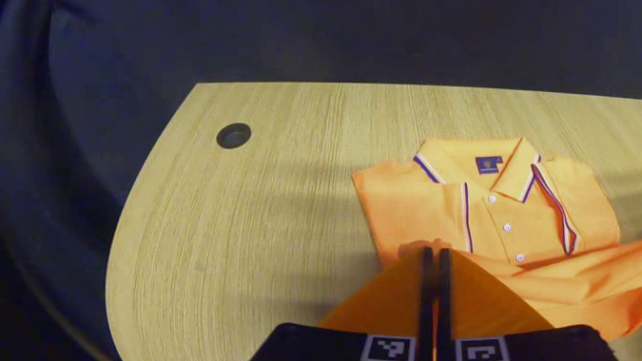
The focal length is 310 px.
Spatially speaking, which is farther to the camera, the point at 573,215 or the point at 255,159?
the point at 255,159

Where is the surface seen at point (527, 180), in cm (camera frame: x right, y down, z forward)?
(26.1, 1.0, 32.6)

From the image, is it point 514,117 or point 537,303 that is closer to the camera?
point 537,303

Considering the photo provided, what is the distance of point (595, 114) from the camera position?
1.239 feet

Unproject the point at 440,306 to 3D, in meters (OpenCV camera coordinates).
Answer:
(0.039, 0.055, 0.099)

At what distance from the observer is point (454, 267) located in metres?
0.13

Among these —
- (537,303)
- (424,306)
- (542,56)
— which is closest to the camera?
(424,306)

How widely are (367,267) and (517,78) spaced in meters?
0.44

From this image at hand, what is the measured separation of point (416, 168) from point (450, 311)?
0.30 meters

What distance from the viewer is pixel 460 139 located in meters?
0.40

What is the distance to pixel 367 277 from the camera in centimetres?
29.9

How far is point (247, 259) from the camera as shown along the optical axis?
0.33m

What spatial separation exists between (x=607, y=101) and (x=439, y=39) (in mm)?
408

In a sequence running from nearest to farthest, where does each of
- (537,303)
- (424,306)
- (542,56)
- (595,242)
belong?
(424,306), (537,303), (595,242), (542,56)

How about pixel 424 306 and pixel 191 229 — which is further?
pixel 191 229

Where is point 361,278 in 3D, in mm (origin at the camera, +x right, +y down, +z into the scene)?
(34, 115, 299)

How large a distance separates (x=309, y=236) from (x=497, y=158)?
273 millimetres

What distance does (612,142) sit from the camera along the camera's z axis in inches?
12.87

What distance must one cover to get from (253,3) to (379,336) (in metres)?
0.48

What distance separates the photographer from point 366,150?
0.41 metres

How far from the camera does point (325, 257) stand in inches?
12.65

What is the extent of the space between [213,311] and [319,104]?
38.6 centimetres

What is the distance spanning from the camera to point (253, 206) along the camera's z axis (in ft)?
1.25
